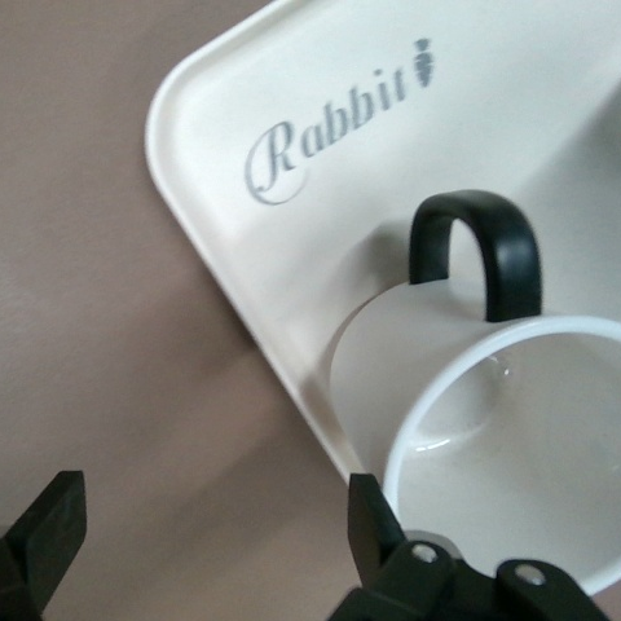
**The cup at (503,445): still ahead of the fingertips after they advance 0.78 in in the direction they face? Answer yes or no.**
Yes

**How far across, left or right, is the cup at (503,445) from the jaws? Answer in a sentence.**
The left/right gap between the gripper fingers and the cup at (503,445) measures 11.9 cm right.

